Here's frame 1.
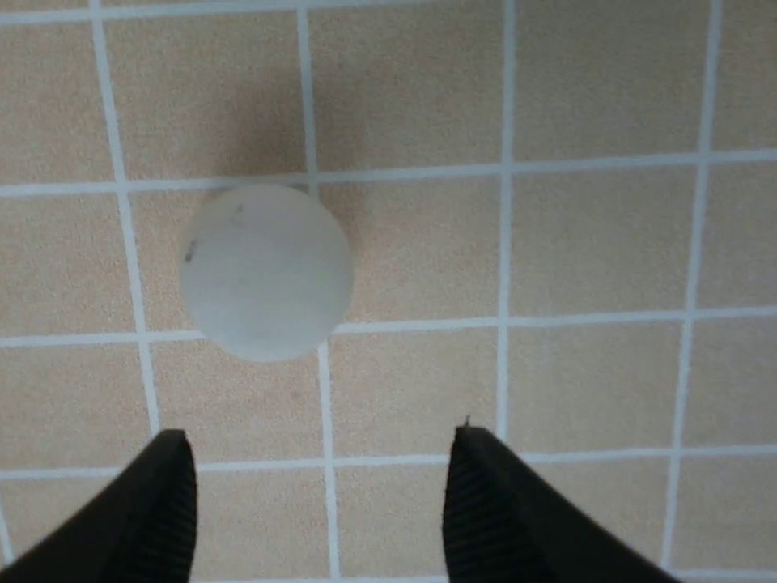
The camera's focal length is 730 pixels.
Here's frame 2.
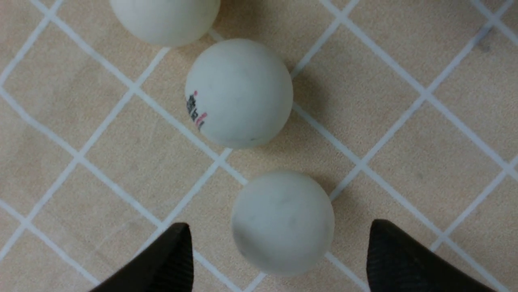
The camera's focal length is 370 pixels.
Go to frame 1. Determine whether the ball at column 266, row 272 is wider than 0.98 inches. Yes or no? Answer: Yes.
